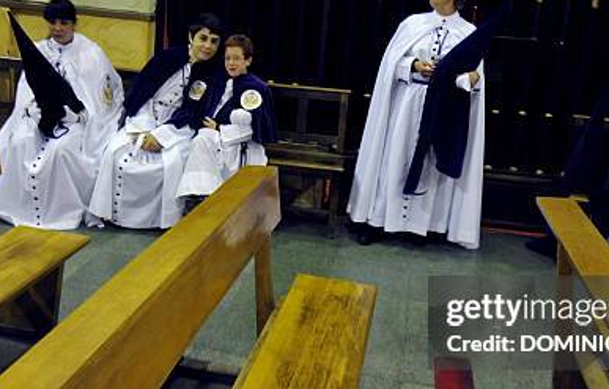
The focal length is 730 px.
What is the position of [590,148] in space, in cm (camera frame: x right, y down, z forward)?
(184, -29, 462)

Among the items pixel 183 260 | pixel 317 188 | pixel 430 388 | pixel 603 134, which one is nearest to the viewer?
pixel 183 260

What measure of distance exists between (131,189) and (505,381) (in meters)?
2.73

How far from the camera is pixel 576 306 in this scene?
2729 millimetres

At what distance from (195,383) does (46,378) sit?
1.73 meters

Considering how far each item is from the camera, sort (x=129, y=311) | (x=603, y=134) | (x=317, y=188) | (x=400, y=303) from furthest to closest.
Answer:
1. (x=317, y=188)
2. (x=603, y=134)
3. (x=400, y=303)
4. (x=129, y=311)

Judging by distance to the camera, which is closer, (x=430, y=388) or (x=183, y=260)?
(x=183, y=260)

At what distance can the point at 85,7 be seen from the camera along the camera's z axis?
5.73 m

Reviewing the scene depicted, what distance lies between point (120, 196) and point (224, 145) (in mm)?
738

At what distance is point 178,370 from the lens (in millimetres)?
2893

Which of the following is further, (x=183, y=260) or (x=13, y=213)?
(x=13, y=213)

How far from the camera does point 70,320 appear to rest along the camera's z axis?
1.41 meters

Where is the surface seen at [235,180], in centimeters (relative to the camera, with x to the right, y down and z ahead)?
(-24, -5, 258)

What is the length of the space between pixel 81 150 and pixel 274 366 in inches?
128

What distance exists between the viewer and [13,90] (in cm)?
564

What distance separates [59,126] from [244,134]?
1224mm

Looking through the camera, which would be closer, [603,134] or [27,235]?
[27,235]

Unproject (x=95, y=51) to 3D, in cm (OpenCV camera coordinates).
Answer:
(-142, -97, 510)

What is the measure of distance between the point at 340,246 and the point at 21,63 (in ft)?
8.68

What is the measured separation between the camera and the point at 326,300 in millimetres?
2551

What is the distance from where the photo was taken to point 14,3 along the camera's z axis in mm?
5698

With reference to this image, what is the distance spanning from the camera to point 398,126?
4.81 m

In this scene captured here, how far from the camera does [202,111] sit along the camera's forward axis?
497 cm
